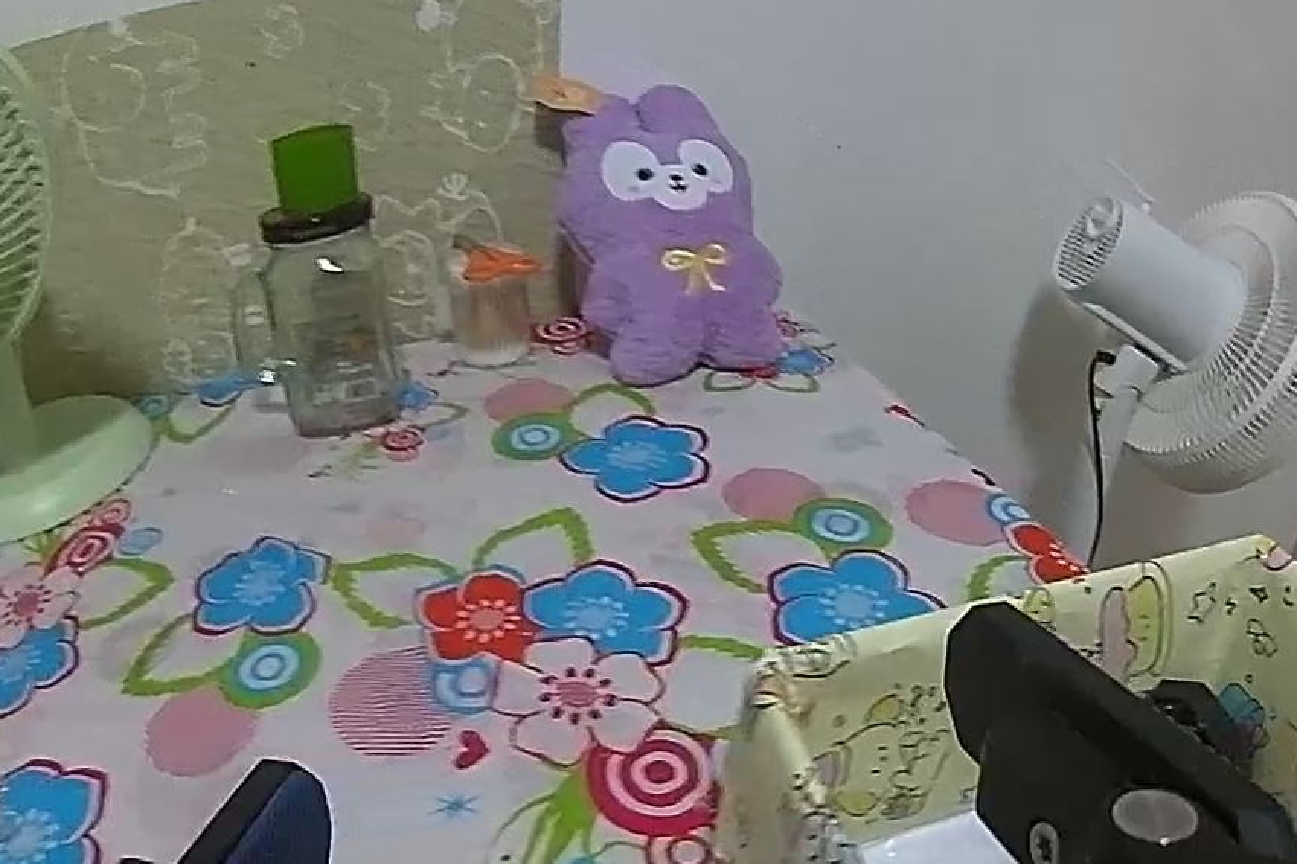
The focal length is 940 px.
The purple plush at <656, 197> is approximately 11.8 cm in width.
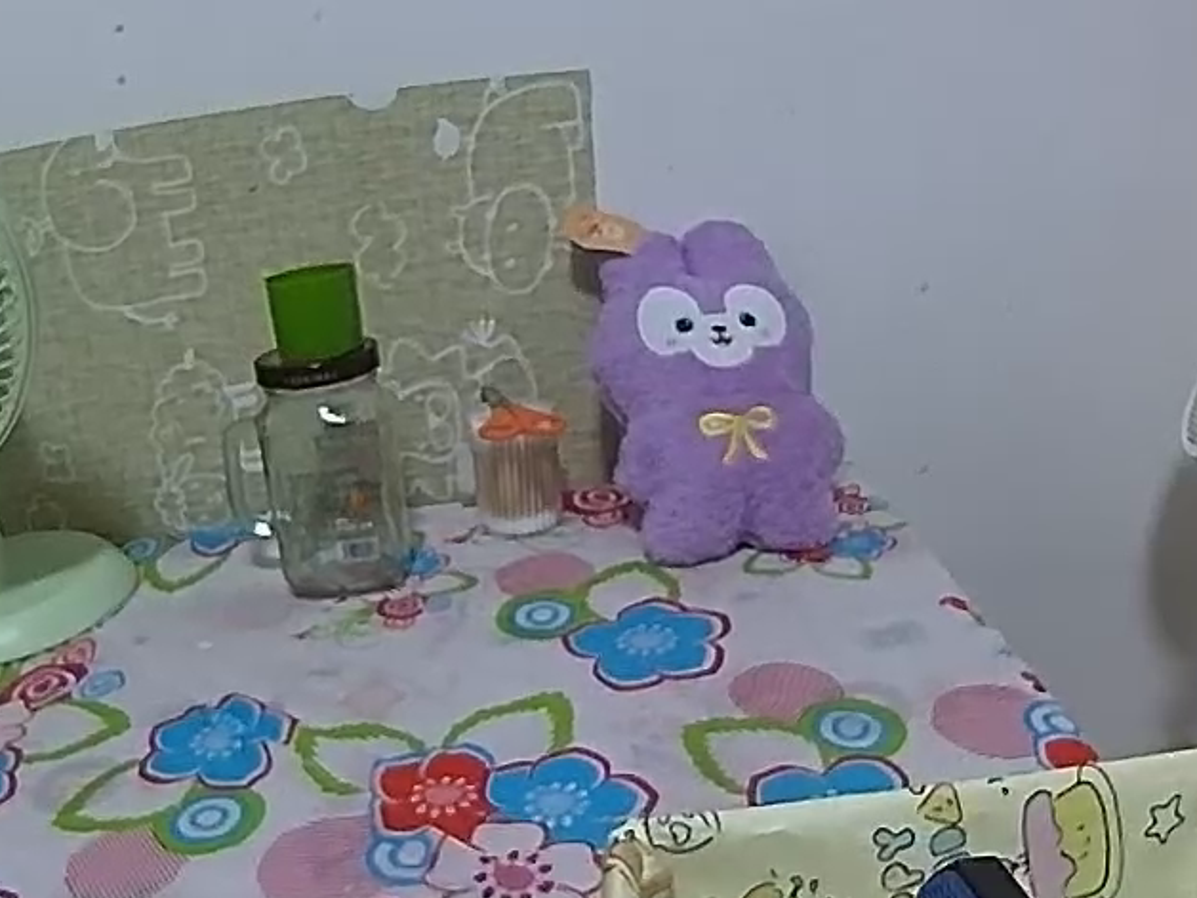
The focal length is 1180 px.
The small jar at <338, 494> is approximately 7.6 cm in width.
